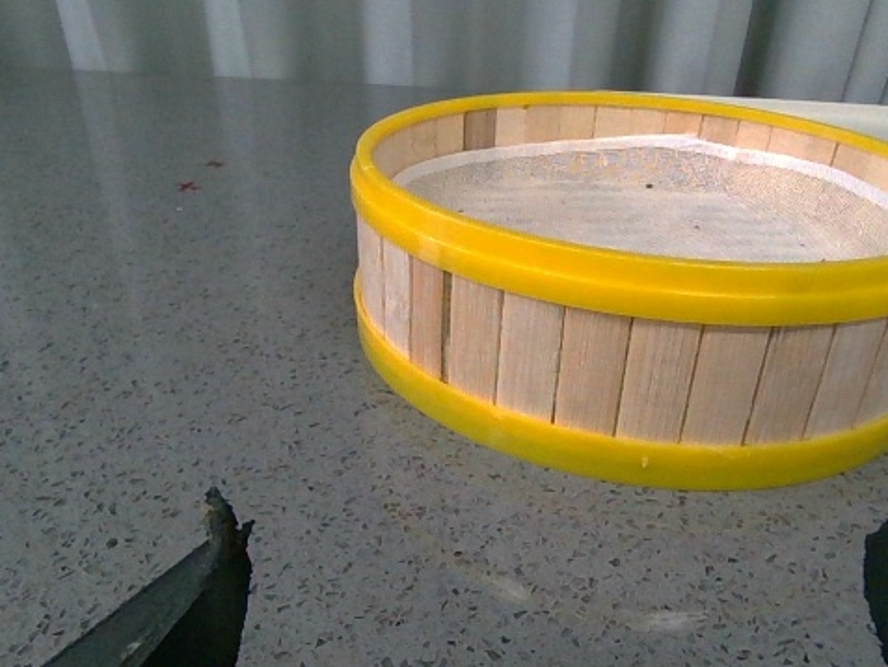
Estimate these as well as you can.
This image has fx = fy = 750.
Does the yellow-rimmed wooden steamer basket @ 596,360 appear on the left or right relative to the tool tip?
right

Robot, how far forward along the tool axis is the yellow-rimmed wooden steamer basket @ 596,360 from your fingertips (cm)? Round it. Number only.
10

